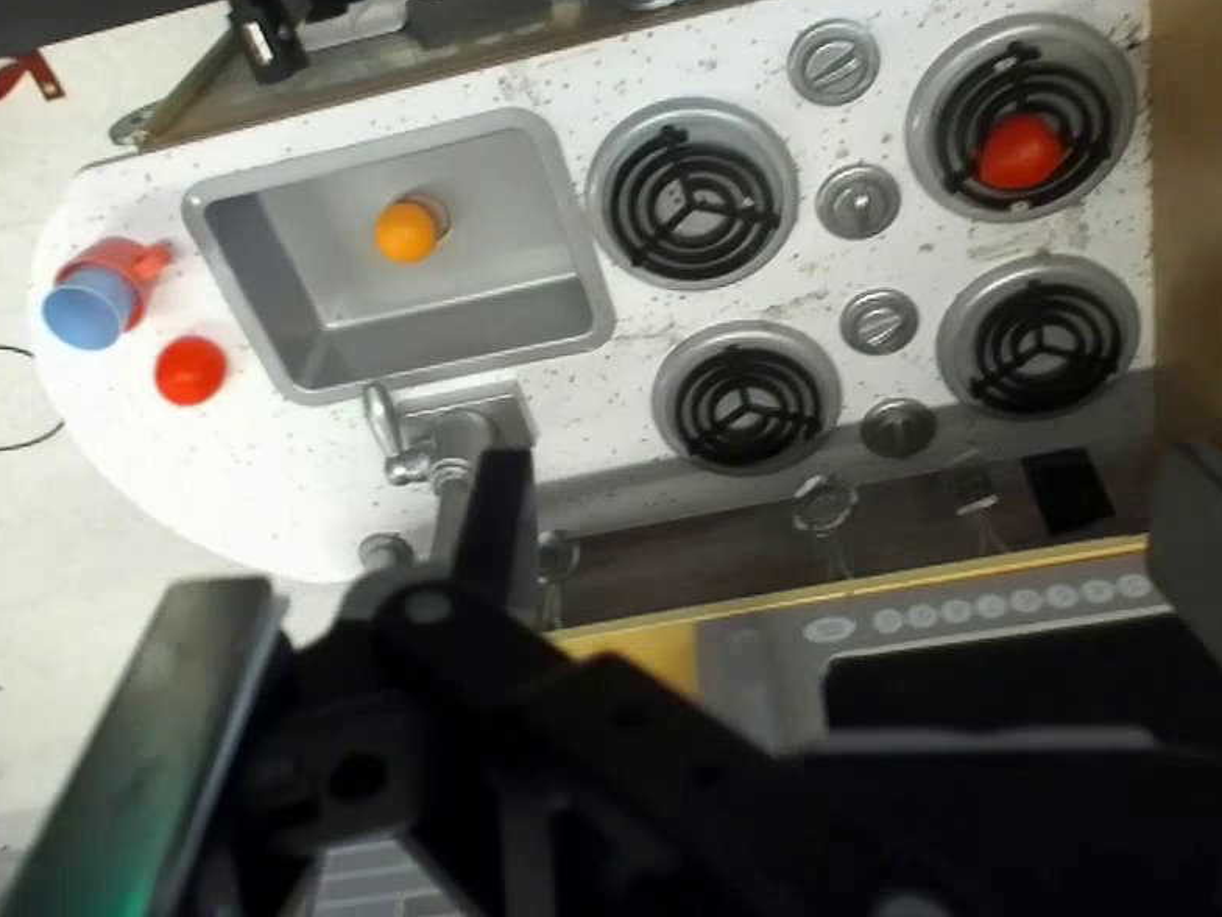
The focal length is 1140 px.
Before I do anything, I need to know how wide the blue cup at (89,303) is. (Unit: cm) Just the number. 4.8
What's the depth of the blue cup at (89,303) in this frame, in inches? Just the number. 27.5
